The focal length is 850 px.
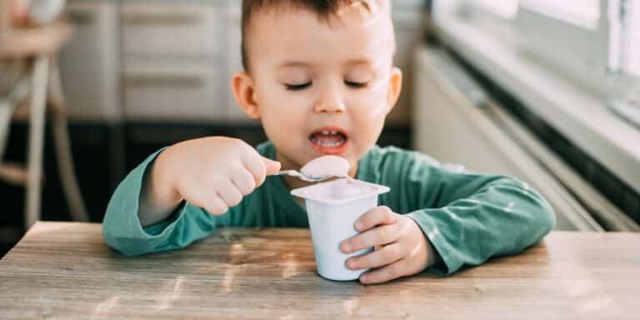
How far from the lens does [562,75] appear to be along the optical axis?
1.89 meters

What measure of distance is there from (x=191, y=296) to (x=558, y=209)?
77 cm

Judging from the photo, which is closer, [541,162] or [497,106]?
[541,162]

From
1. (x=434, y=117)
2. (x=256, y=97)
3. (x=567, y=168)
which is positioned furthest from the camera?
(x=434, y=117)

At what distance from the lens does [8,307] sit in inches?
29.7

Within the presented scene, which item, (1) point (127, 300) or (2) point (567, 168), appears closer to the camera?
(1) point (127, 300)

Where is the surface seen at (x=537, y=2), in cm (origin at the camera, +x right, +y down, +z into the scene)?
(56, -40, 217)

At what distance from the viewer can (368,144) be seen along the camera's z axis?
3.59ft

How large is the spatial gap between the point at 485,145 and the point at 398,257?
3.86 feet

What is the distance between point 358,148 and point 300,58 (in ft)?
0.48

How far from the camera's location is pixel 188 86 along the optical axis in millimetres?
4031

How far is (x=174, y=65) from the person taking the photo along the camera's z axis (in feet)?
13.2

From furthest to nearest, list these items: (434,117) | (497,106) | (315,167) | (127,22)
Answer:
1. (127,22)
2. (434,117)
3. (497,106)
4. (315,167)

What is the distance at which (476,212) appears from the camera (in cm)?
96

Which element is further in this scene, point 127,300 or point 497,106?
point 497,106

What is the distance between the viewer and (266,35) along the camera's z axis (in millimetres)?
1064

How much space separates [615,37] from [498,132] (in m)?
0.36

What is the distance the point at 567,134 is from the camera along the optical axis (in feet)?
4.90

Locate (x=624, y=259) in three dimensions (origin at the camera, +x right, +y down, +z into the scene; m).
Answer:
(0.32, 0.11, 0.90)

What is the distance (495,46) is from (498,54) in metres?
0.21

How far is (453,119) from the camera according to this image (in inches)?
94.3

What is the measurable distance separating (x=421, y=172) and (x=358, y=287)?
42 centimetres

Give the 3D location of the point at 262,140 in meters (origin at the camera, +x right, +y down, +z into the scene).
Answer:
(-0.27, -0.09, 3.99)
